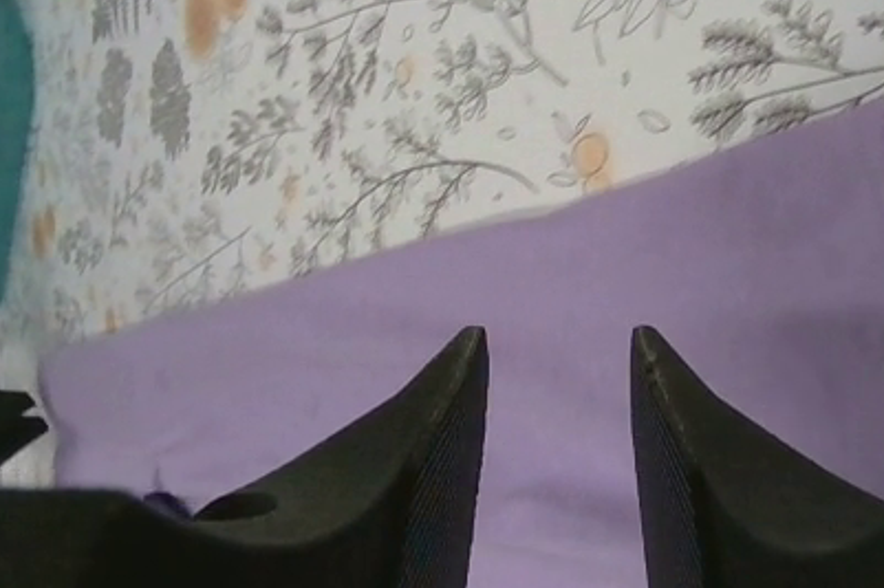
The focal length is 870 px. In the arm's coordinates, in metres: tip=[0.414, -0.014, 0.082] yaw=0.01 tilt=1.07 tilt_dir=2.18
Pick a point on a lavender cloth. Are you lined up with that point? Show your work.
Lavender cloth: at (832, 265)
Where the gripper would land if it went straight down: (779, 303)
Gap right in the picture ≈ 0.013 m
Gap up in the picture ≈ 0.009 m
Picture right, in the arm's axes = (cos(yaw), sin(yaw)) = (cos(0.01), sin(0.01)) = (1.000, 0.010)
Picture up, in the arm's axes = (-sin(yaw), cos(yaw)) = (-0.010, 1.000)
Move = gap right × picture right + gap up × picture up = 0.013 × (1.000, 0.010) + 0.009 × (-0.010, 1.000) = (0.013, 0.009) m
Goal = tip + move = (0.414, -0.014) + (0.013, 0.009) = (0.427, -0.005) m
Distance to move = √(0.013² + 0.009²) = 0.016 m
Lined up (within 0.02 m)? 0.016 < 0.02, so yes
